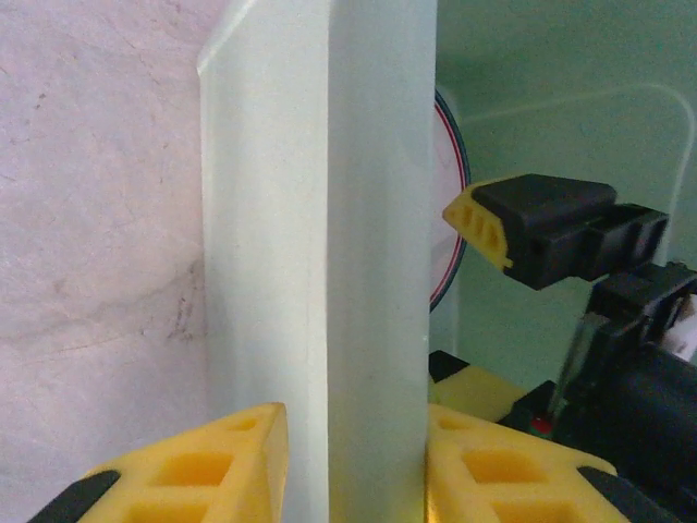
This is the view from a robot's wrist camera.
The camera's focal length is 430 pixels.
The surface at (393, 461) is 18.7cm above the table.
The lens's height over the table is 23.9cm.
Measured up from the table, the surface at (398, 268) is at 18.8cm.
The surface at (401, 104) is 18.9cm above the table.
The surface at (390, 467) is 18.7cm above the table.
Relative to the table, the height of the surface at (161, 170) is 0.0cm.
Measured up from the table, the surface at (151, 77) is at 0.0cm.
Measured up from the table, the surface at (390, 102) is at 18.8cm.
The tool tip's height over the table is 16.4cm.
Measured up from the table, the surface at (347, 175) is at 18.5cm.
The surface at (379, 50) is 18.8cm above the table.
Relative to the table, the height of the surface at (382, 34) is 18.8cm.
